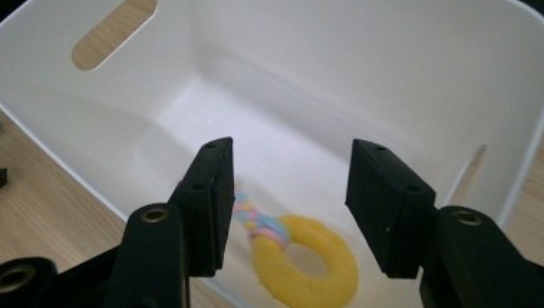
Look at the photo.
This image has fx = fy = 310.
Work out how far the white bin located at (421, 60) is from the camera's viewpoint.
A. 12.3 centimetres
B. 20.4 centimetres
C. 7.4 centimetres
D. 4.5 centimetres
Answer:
B.
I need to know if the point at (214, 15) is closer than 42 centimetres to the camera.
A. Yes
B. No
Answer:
A.
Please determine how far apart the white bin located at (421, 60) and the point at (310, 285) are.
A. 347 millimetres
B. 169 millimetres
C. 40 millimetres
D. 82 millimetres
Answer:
B.
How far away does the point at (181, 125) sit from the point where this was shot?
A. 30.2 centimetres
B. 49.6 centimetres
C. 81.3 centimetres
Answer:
A.
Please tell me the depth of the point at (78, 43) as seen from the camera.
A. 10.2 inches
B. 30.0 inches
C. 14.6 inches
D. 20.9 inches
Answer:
C.
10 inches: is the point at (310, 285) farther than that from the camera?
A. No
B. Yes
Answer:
A.
